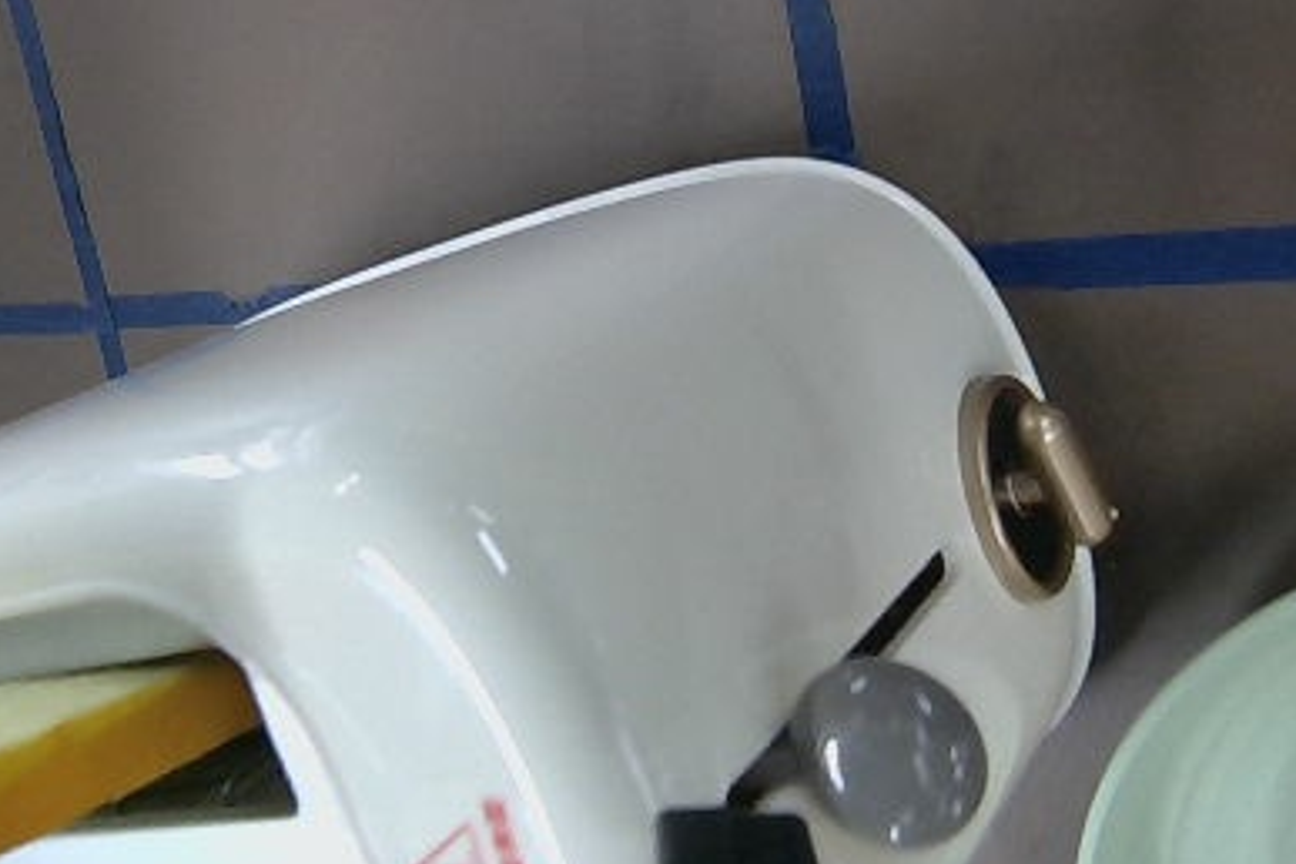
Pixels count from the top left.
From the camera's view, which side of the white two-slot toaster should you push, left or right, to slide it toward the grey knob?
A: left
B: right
A
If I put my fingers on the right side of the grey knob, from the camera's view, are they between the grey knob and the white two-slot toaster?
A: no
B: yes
A
